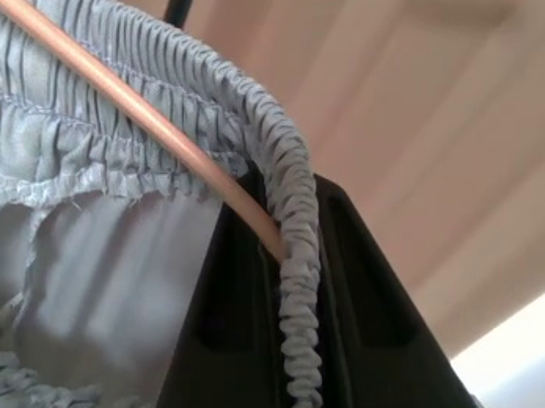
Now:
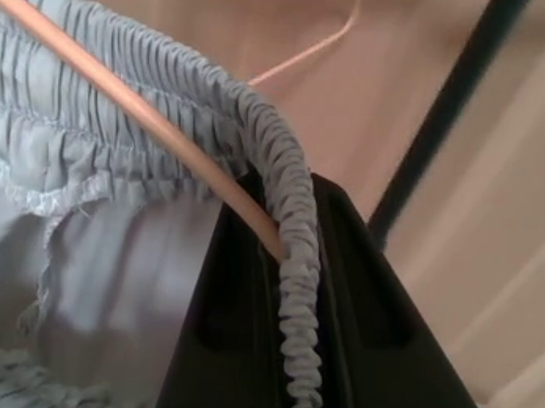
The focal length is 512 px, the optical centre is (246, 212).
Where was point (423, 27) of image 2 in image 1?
out of view
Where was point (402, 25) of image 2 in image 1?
out of view
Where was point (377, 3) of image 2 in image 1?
out of view
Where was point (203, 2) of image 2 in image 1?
out of view
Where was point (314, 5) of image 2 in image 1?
out of view
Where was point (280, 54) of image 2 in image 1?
out of view
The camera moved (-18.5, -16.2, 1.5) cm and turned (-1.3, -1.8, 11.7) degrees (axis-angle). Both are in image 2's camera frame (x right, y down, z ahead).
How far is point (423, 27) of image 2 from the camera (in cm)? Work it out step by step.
Match in image 1: out of view, so can't triangulate
Estimated depth ≈ 52.1 cm
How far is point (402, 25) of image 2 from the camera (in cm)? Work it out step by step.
Match in image 1: out of view, so can't triangulate
Estimated depth ≈ 51.9 cm
